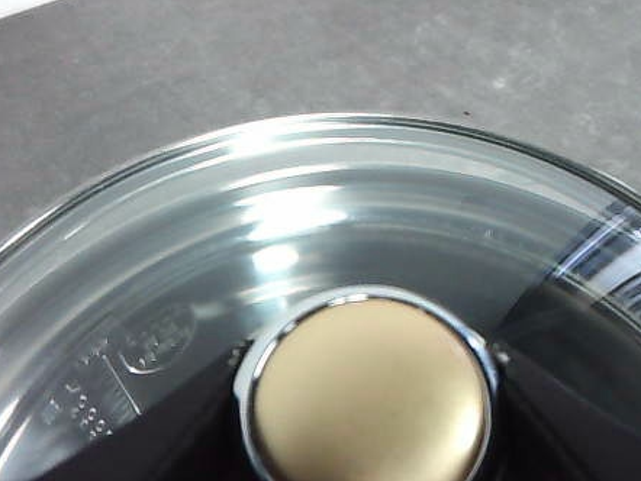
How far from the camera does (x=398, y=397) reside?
0.319ft

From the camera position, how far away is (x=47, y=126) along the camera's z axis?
0.451 metres

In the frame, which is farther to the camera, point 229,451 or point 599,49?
point 599,49

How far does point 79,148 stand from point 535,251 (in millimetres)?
350

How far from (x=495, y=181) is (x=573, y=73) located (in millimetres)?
335

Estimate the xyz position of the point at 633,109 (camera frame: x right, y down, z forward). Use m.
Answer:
(0.211, -0.089, 0.431)

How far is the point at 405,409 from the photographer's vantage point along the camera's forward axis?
9.6cm

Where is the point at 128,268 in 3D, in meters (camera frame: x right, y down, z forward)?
(-0.047, 0.007, 0.165)

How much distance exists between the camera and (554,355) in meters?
0.155

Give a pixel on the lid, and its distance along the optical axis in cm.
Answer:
(329,255), 17.1 cm

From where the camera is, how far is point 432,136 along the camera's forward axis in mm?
173

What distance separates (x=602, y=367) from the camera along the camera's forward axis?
0.151 meters

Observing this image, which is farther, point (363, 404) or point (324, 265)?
point (324, 265)

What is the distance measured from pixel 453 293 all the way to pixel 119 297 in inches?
3.23

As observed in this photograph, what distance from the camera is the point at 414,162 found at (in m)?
0.171

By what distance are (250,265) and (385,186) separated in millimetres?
40

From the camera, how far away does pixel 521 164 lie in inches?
6.62

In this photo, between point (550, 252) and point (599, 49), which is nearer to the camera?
point (550, 252)
